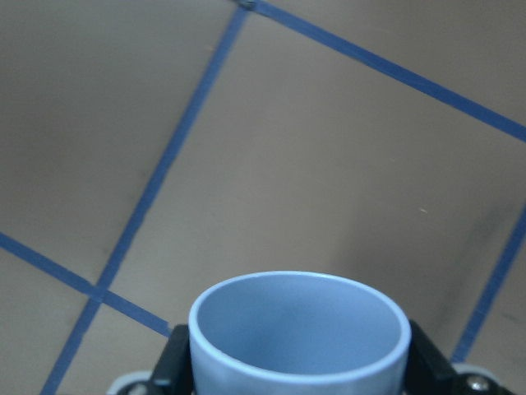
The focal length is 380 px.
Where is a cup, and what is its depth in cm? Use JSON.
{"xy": [273, 332], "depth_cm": 16.6}
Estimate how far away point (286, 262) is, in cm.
27.2
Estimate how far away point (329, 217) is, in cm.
27.1
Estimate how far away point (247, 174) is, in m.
0.28
